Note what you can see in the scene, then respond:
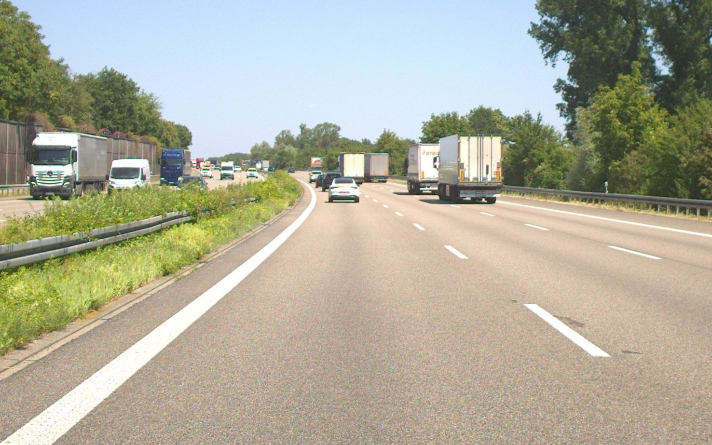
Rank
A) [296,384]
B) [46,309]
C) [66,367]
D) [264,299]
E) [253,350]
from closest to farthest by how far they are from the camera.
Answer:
[296,384]
[66,367]
[253,350]
[46,309]
[264,299]

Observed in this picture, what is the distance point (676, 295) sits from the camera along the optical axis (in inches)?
848

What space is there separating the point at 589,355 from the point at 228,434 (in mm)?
5145

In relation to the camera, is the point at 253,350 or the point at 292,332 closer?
the point at 253,350

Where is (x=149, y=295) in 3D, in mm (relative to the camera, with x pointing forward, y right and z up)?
(21523, -2686, -944)

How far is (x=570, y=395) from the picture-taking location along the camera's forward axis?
38.4ft

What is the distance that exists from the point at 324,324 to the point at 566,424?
7.03 metres

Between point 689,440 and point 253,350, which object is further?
point 253,350

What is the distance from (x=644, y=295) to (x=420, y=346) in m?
7.26

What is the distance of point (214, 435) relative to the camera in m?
9.89

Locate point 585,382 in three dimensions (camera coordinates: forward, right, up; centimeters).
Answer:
(1232, 172, -119)

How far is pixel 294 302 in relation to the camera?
20.2 meters

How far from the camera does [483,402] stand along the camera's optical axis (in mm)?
11274

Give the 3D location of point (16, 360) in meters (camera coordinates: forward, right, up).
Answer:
(14.02, -2.86, -1.16)

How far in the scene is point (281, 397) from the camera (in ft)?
37.9

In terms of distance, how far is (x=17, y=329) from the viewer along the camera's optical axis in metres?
14.6

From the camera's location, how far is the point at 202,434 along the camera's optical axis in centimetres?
990

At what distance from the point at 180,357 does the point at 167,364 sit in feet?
1.55

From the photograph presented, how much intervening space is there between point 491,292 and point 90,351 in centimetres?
853

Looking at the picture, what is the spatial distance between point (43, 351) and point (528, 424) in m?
5.96

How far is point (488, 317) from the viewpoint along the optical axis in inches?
709

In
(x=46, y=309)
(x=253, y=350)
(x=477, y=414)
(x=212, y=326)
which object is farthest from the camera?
(x=212, y=326)

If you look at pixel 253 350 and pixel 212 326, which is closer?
pixel 253 350
